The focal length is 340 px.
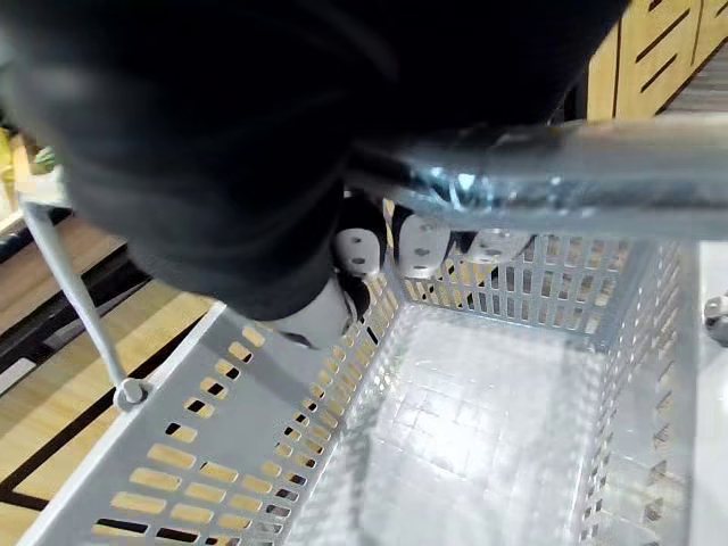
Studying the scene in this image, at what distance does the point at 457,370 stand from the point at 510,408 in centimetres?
5.7

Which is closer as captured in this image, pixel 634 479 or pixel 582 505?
pixel 634 479

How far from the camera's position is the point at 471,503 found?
271 mm

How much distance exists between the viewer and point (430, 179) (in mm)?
66

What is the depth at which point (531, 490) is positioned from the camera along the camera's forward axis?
262 millimetres

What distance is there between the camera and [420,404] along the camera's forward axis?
333 mm

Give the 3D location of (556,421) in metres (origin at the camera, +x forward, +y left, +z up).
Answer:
(0.284, -0.167, -0.111)

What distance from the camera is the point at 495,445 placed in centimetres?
29.0

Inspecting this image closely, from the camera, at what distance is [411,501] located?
0.936ft

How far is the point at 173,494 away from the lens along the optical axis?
19.5 cm

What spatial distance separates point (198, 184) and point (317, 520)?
325 millimetres

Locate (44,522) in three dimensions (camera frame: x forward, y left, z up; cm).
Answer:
(14.6, 13.5, -10.3)

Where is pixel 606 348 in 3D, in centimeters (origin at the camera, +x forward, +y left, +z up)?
(29.7, -21.8, -5.3)

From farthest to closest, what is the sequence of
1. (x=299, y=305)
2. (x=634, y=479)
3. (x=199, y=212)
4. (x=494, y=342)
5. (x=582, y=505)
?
1. (x=494, y=342)
2. (x=582, y=505)
3. (x=634, y=479)
4. (x=299, y=305)
5. (x=199, y=212)

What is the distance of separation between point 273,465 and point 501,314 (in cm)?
25.2

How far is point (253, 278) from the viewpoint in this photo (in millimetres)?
71

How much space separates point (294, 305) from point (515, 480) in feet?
0.903

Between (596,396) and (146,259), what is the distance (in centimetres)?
33.8

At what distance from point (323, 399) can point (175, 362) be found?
0.145 metres

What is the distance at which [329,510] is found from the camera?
0.297 metres

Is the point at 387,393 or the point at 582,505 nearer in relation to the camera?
the point at 582,505

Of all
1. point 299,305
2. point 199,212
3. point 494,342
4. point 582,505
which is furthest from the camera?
point 494,342

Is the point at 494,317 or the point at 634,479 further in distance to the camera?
the point at 494,317
